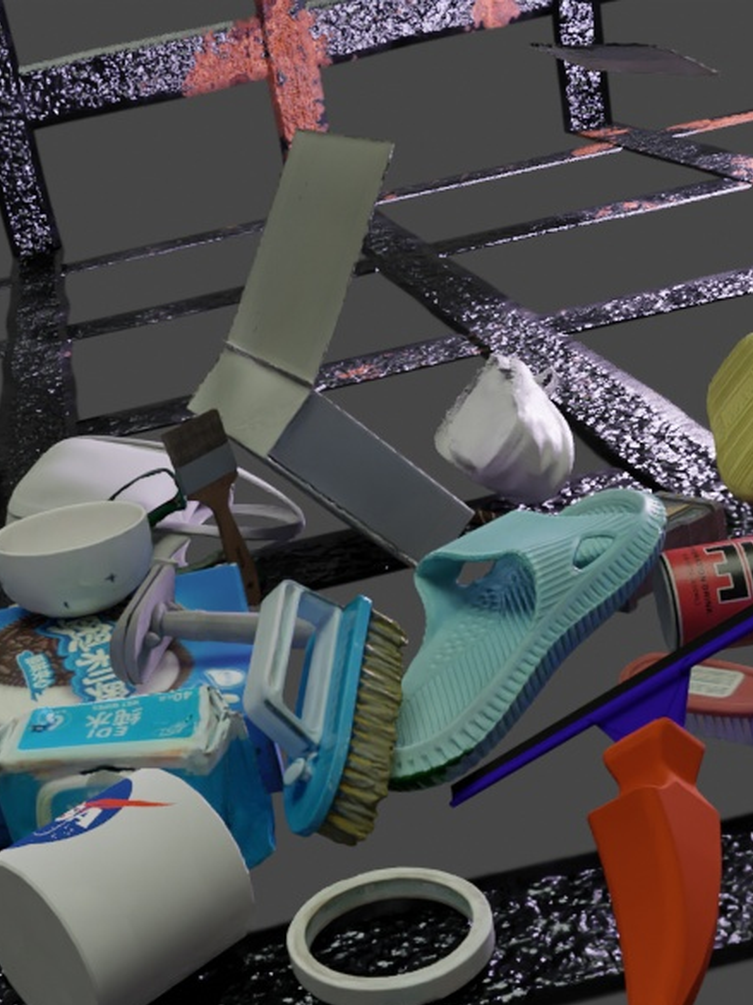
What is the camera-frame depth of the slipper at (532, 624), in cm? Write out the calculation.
Opposite edges: (658, 498), (391, 788)
Real size parallel to the image plane ≈ 22.1 cm
Size in the image = √((658 − 391)² + (788 − 498)²) = 394 px
Focal length ≈ 1570 px
Depth = focal length × real size / size in the image = 1570 × 22.1 / 394 = 88.1 cm
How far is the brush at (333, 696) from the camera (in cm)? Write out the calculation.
Opposite edges: (358, 597), (315, 835)
Real size parallel to the image plane ≈ 12.5 cm
Size in the image = √((358 − 315)² + (835 − 597)²) = 242 px
Depth = focal length × real size / size in the image = 1570 × 12.5 / 242 = 81.1 cm
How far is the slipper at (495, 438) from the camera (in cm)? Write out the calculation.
Opposite edges: (460, 393), (569, 477)
Real size parallel to the image plane ≈ 11.0 cm
Size in the image = √((569 − 460)² + (477 − 393)²) = 138 px
Depth = focal length × real size / size in the image = 1570 × 11.0 / 138 = 125.1 cm
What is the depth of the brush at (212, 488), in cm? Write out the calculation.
Opposite edges: (189, 417), (255, 607)
Real size parallel to the image plane ≈ 13.8 cm
Size in the image = √((255 − 189)² + (607 − 417)²) = 201 px
Depth = focal length × real size / size in the image = 1570 × 13.8 / 201 = 107.8 cm
